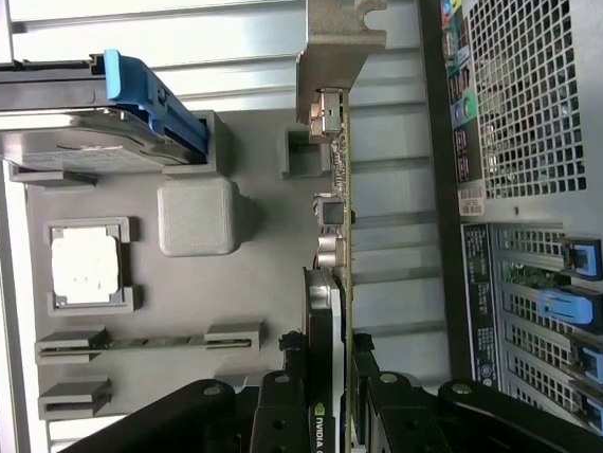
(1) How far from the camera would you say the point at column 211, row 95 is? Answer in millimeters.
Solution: ~298 millimeters
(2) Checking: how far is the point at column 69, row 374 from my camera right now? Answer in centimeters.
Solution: ~29.5 centimeters
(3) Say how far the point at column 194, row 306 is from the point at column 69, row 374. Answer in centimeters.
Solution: ~10.0 centimeters
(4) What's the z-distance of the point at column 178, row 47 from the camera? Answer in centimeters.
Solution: ~29.8 centimeters
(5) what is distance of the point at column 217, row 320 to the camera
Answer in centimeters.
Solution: ~29.5 centimeters
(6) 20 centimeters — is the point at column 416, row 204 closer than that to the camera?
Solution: no
